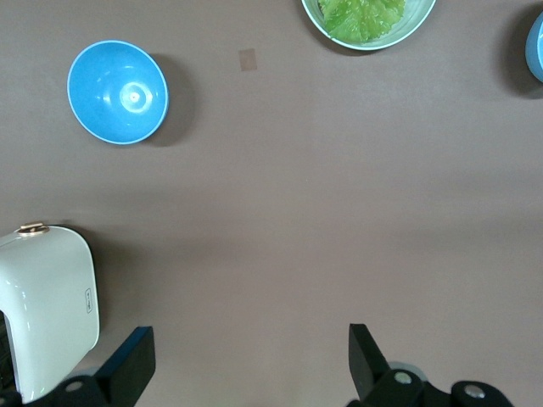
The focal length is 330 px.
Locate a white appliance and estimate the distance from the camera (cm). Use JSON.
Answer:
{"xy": [46, 315], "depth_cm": 43.5}

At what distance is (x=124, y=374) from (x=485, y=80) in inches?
23.14

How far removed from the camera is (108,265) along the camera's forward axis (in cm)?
55.6

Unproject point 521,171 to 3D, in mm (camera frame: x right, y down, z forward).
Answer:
(398, -57, 525)

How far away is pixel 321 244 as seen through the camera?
550mm

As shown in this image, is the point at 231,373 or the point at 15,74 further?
the point at 231,373

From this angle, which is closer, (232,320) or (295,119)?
(295,119)

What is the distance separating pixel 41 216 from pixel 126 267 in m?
0.159

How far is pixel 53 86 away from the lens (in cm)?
49.1

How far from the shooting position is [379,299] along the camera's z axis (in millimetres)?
574

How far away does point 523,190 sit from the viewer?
0.532 metres

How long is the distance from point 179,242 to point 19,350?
0.245m

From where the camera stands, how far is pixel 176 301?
0.571 m

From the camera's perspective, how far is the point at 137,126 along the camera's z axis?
484mm

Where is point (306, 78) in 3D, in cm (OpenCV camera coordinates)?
(4.9, -19.3, 49.1)

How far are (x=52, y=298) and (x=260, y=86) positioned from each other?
16.53 inches

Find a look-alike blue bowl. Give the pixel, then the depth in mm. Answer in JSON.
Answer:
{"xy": [116, 91], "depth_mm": 484}

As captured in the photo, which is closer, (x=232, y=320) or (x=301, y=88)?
(x=301, y=88)

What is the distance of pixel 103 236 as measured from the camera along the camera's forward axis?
0.544m
